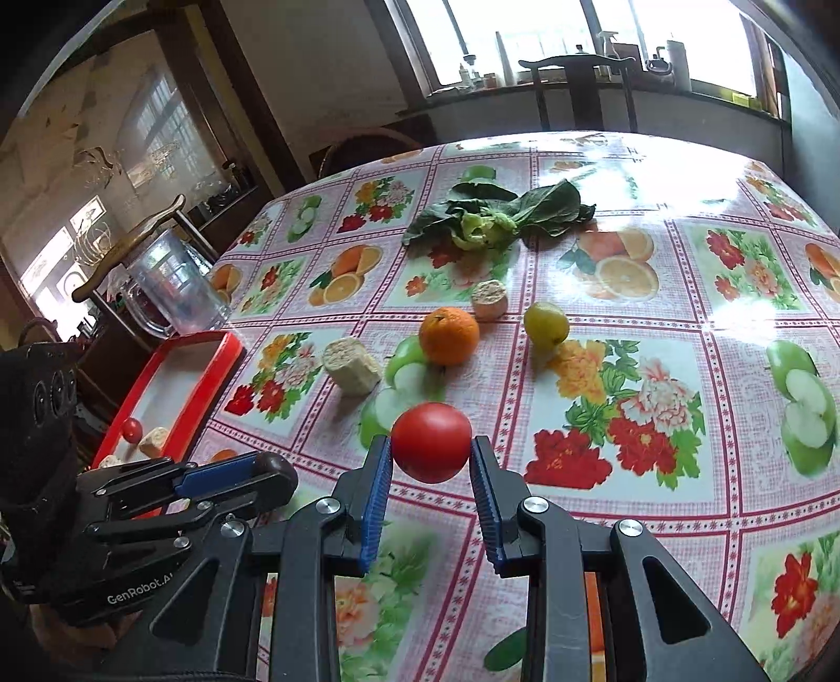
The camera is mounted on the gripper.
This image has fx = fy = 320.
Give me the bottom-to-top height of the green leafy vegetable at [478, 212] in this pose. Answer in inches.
approximately 1.4 in
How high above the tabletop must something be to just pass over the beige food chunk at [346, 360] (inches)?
approximately 1.3 in
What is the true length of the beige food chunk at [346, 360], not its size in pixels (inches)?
approximately 1.5 in
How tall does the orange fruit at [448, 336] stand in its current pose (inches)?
approximately 1.1 in
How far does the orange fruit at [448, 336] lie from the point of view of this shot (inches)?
approximately 7.1 in
